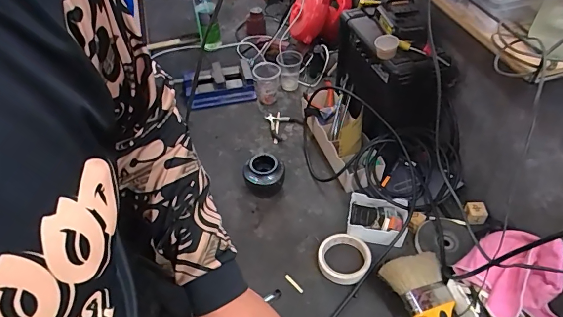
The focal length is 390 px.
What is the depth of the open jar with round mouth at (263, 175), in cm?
83.9
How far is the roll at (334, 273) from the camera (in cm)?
72.0
